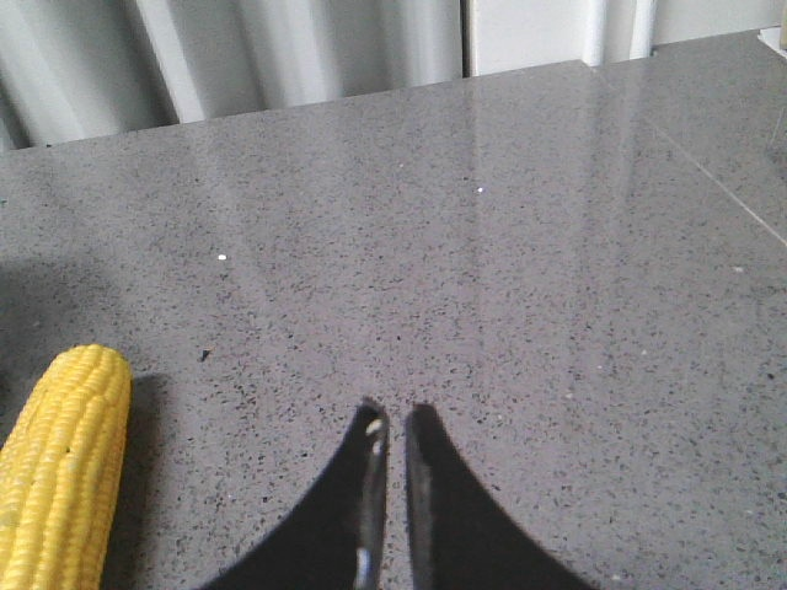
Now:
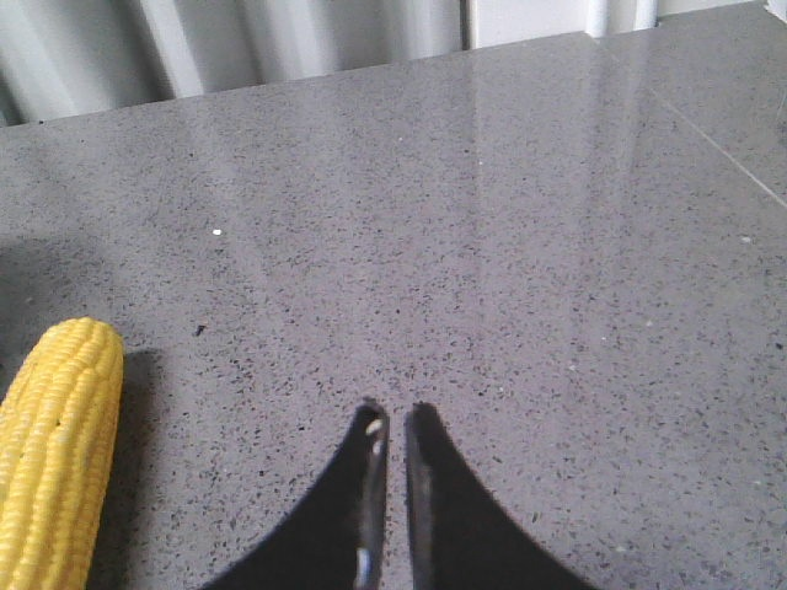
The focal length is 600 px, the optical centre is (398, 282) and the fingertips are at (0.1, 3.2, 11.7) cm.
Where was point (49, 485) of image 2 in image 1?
[59, 512]
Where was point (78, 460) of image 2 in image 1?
[87, 486]
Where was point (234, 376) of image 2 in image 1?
[238, 402]
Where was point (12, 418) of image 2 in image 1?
[23, 445]
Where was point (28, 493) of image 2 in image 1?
[39, 520]
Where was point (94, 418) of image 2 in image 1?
[102, 445]
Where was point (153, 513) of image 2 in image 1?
[159, 538]
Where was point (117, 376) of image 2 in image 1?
[124, 402]
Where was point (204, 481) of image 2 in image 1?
[209, 507]
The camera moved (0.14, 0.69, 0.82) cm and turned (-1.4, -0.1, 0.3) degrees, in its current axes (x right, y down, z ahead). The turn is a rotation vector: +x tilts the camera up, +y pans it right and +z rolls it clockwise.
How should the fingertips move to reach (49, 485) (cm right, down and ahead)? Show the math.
Match in image 1: (59, 512)
Lens distortion: small
With the camera's turn undone = (59, 512) rotated by (1.4, 0.1, -0.3) degrees = (65, 497)
Shift in x = 65 - 49 = 16 px
Pixels from centre = 65 - 398 = -333 px
Depth = (focal length · move right - pixels from centre · move ahead) / shift = (600 · 0.14 - (-333) · 0.82) / 16 = (84 - (-273.06)) / 16 = 357.06 / 16 = 22.3 cm
Right of the camera ≈ -12.8 cm
Down from the camera ≈ 7.5 cm
Offset = (right, down, depth) - fingertips = (-12.8, 7.5, 22.3) - (0.1, 3.2, 11.7) = (-12.9, 4.3, 10.6) cm
Between the fingers? no
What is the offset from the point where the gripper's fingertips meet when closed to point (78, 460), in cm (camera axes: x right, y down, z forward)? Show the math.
Match in image 1: (87, 486)
Lens distortion: small
With the camera's turn undone = (87, 486) rotated by (1.4, 0.1, -0.3) degrees = (92, 471)
Shift in x = 92 - 78 = 14 px
Pixels from centre = 92 - 398 = -306 px
Depth = (focal length · move right - pixels from centre · move ahead) / shift = (600 · 0.14 - (-306) · 0.82) / 14 = (84 - (-250.92)) / 14 = 334.92 / 14 = 23.9 cm
Right of the camera ≈ -12.6 cm
Down from the camera ≈ 7.0 cm
Offset = (right, down, depth) - fingertips = (-12.6, 7.0, 23.9) - (0.1, 3.2, 11.7) = (-12.7, 3.8, 12.2) cm
Between the fingers? no
